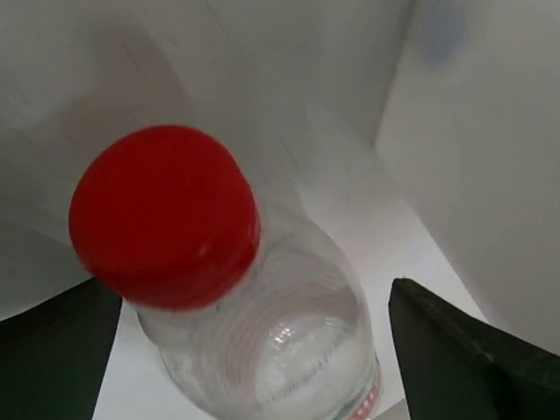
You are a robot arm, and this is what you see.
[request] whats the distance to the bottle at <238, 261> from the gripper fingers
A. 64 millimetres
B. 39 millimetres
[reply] A. 64 millimetres
